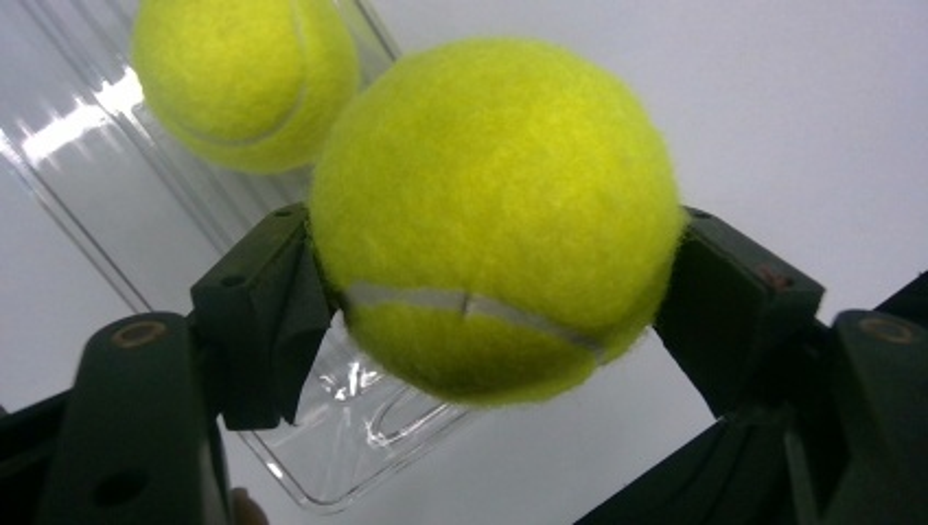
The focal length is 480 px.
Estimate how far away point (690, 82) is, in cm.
22.4
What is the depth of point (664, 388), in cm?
24.6
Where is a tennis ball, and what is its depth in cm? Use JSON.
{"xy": [497, 213], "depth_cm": 5.9}
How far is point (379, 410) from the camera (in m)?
0.221
